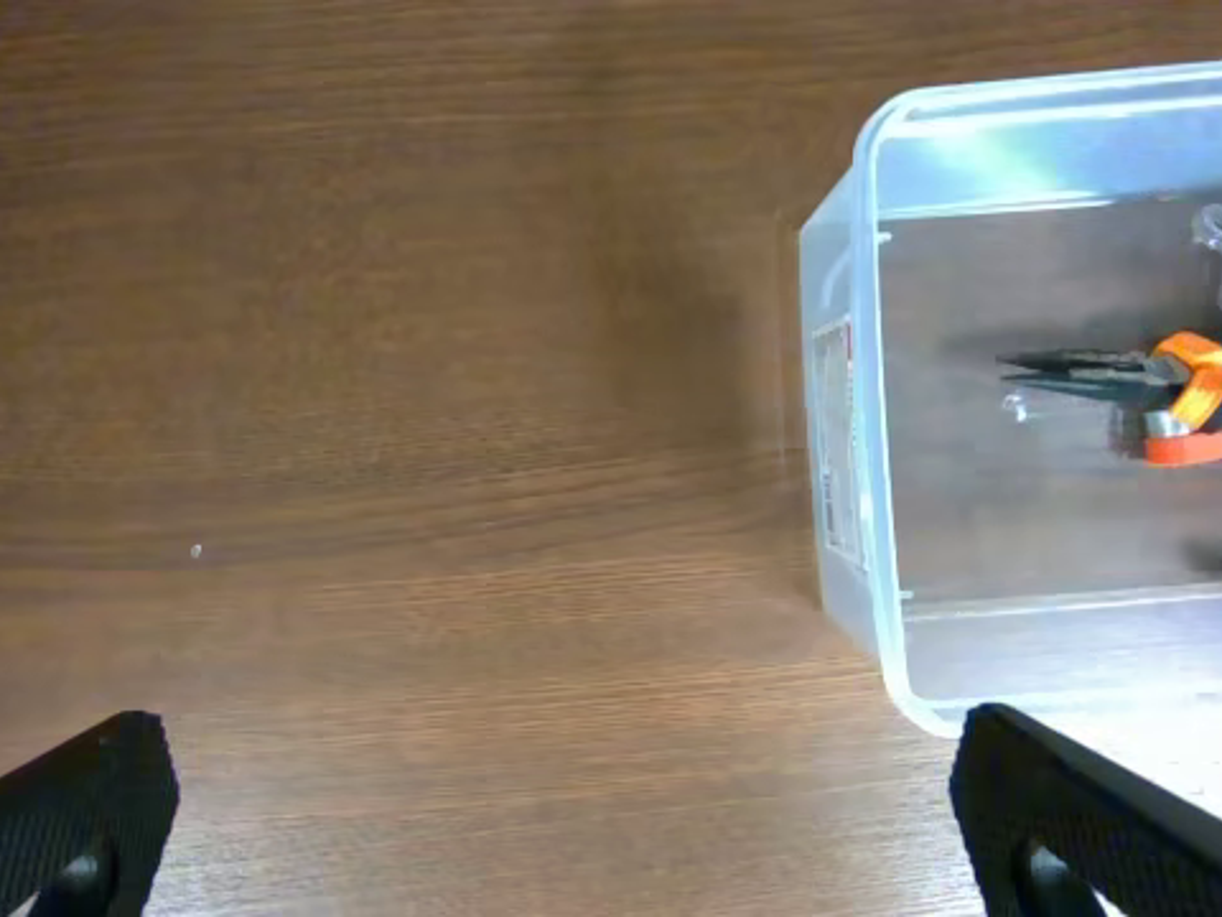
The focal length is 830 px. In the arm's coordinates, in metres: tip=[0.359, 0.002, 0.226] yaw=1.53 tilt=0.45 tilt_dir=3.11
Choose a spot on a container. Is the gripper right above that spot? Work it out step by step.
Container: pixel (1022, 551)
Where the gripper would land: (569, 544)
Offset right in the picture ≈ 0.183 m
Offset up in the picture ≈ -0.002 m
Picture right, in the arm's axes = (cos(yaw), sin(yaw)) = (cos(1.53), sin(1.53)) = (0.041, 0.999)
Picture up, in the arm's axes = (-sin(yaw), cos(yaw)) = (-0.999, 0.041)
Move = offset right × picture right + offset up × picture up = 0.183 × (0.041, 0.999) + (-0.002) × (-0.999, 0.041) = (0.010, 0.183) m
Goal = tip + move = (0.359, 0.002) + (0.010, 0.183) = (0.369, 0.185) m
Distance to move = √(0.010² + 0.183²) = 0.183 m
Lined up (within 0.02 m)? 0.183 ≥ 0.02, so no
